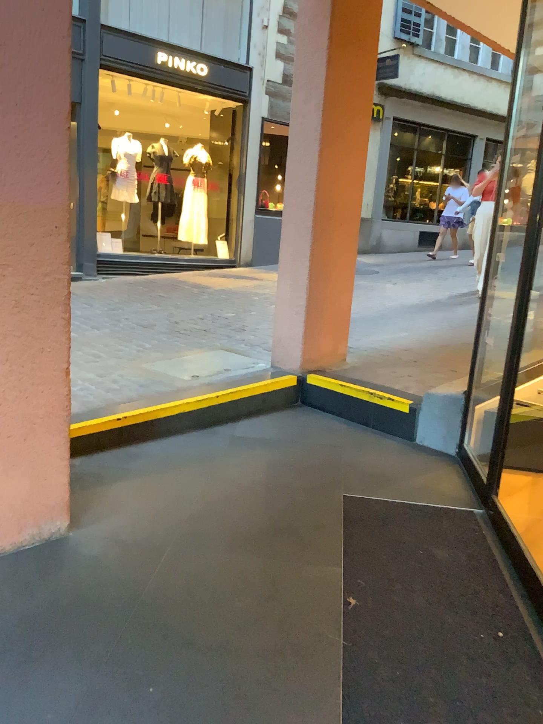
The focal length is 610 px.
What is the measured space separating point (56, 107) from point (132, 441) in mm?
1690

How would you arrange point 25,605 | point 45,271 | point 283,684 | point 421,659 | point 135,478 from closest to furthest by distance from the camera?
point 283,684 → point 421,659 → point 25,605 → point 45,271 → point 135,478

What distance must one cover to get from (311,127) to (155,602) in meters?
2.87

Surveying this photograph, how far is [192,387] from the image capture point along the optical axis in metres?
3.61

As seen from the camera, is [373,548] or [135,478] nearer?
[373,548]

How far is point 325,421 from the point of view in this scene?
361cm

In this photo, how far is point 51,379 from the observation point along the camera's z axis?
6.42 ft

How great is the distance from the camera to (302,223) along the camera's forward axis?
3.85 metres

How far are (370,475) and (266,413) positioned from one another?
3.18 ft

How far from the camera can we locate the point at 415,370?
395 cm

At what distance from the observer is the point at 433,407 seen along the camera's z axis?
3.25 m

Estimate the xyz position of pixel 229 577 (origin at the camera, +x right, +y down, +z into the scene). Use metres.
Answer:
(-0.13, 0.72, 1.94)

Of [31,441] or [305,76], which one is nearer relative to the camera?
[31,441]

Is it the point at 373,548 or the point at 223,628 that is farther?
the point at 373,548

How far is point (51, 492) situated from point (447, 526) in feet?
4.90

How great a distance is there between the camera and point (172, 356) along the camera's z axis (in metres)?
4.26

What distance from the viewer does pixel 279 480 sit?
8.91 feet

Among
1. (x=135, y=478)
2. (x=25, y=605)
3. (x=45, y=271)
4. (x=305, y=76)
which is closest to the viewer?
(x=25, y=605)

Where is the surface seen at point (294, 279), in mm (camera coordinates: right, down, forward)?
(155, -485, 3967)

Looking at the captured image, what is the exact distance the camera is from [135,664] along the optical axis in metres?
1.53

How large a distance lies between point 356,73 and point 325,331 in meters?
1.60

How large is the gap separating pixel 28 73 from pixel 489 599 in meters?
2.12

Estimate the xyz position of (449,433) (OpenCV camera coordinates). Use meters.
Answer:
(0.94, 0.41, 3.19)
